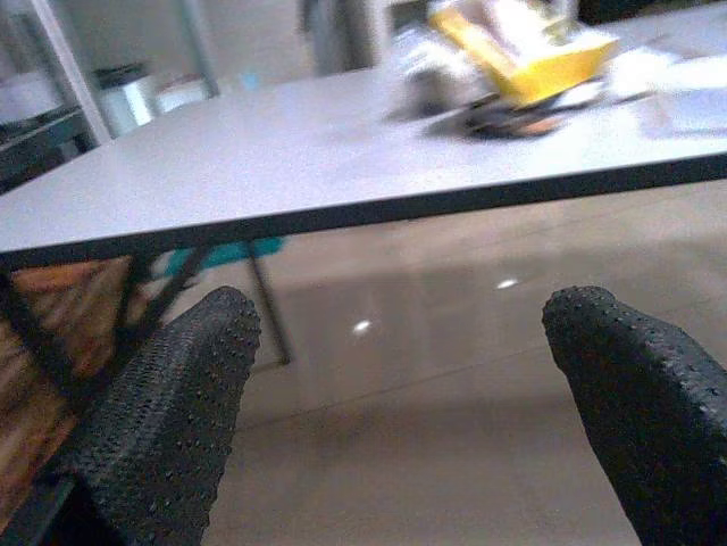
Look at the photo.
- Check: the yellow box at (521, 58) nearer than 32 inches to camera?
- Yes
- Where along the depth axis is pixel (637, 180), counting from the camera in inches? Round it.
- Roughly 12 inches
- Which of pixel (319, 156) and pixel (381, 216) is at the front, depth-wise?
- Pixel (381, 216)
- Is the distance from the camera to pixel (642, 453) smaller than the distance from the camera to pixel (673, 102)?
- Yes
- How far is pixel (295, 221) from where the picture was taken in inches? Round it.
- Roughly 14 inches
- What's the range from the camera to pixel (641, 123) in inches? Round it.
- Roughly 14 inches
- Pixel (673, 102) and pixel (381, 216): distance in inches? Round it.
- Roughly 9 inches
